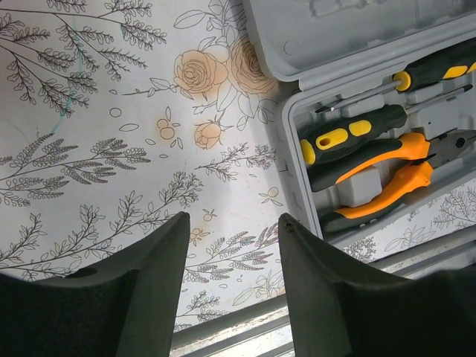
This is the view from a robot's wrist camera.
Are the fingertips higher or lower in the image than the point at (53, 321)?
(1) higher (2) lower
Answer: 1
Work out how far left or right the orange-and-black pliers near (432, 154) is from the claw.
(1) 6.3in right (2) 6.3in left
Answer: 1
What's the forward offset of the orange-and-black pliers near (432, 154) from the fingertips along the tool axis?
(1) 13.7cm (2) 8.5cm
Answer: 2
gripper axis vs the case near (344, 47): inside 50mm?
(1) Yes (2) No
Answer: 2
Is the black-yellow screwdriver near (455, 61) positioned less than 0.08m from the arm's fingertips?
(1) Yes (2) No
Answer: 2
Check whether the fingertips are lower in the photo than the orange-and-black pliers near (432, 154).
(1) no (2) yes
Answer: 2
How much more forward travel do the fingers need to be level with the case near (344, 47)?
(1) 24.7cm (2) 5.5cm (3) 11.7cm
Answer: 3
